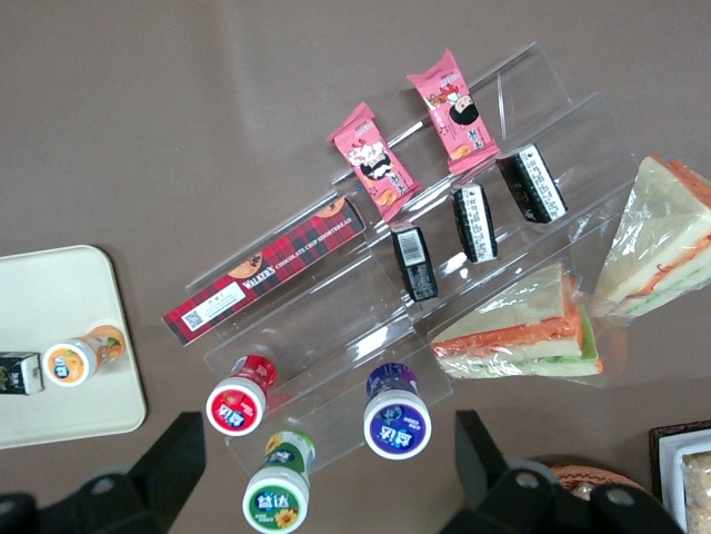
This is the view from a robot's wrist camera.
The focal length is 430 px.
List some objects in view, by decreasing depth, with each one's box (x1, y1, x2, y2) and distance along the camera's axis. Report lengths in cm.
- white tray: [0, 245, 146, 449]; 57.5 cm
- clear plastic display rack: [187, 43, 637, 473]; 56.5 cm
- small black box: [0, 352, 43, 395]; 56.2 cm
- white tray: [659, 428, 711, 532]; 54.7 cm
- pink snack packet: [328, 102, 421, 222]; 47.1 cm
- pink snack packet: [408, 49, 500, 175]; 46.8 cm
- red plaid cookie box: [163, 197, 364, 346]; 44.0 cm
- white plastic bottle: [206, 355, 277, 436]; 41.7 cm
- small black box: [392, 225, 438, 301]; 41.1 cm
- small black box: [453, 182, 498, 263]; 40.4 cm
- small black box: [497, 144, 568, 224]; 39.9 cm
- white plastic bottle: [242, 431, 316, 534]; 36.0 cm
- white plastic bottle: [363, 363, 432, 459]; 34.6 cm
- wrapped sandwich: [595, 157, 711, 317]; 32.7 cm
- wrapped sandwich: [431, 264, 602, 378]; 32.4 cm

